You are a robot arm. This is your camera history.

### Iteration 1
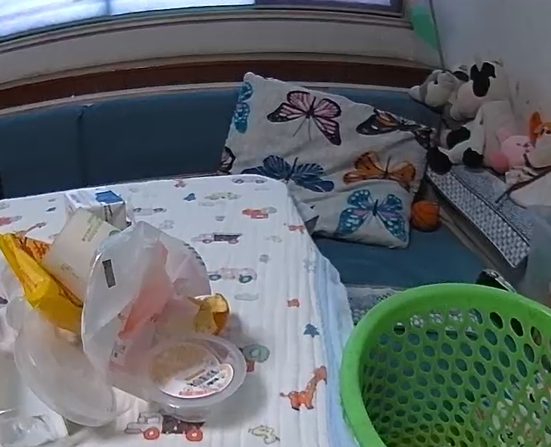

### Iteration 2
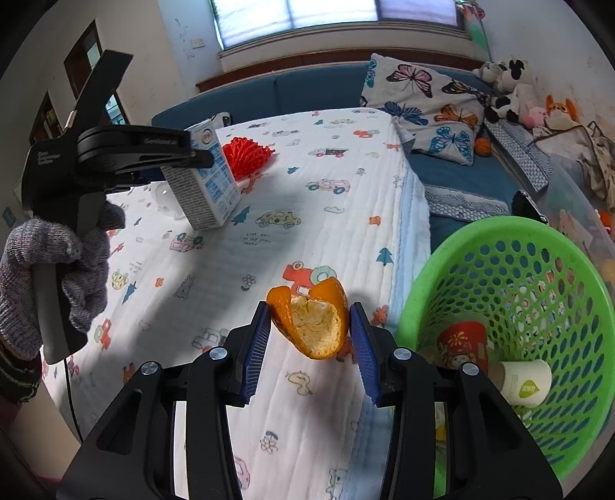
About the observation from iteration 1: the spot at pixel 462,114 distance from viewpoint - 1.338 meters
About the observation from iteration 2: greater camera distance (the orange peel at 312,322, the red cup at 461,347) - the red cup
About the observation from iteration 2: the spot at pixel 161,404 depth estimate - 0.051 meters
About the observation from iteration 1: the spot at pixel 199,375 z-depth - 0.280 meters
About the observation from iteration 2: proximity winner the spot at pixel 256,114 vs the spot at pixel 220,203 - the spot at pixel 220,203
